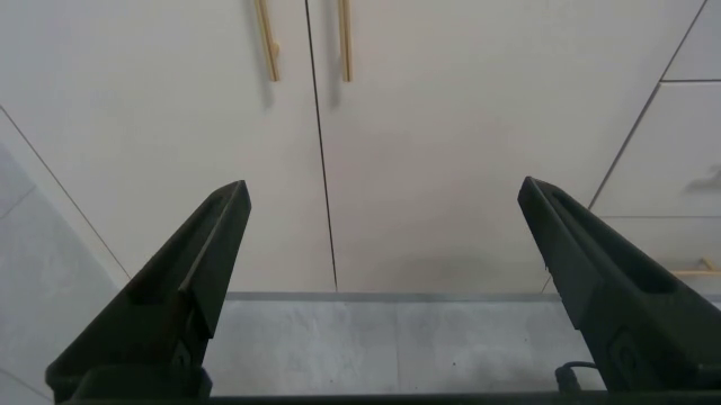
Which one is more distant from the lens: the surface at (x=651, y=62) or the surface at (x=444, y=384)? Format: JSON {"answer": "surface at (x=444, y=384)"}
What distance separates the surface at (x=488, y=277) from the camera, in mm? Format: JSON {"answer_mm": 707}
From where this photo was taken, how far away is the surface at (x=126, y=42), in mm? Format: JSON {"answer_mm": 401}
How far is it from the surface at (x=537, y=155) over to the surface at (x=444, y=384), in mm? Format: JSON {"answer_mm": 486}
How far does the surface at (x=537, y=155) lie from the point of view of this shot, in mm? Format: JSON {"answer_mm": 510}
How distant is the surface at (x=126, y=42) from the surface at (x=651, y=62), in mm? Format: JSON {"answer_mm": 593}
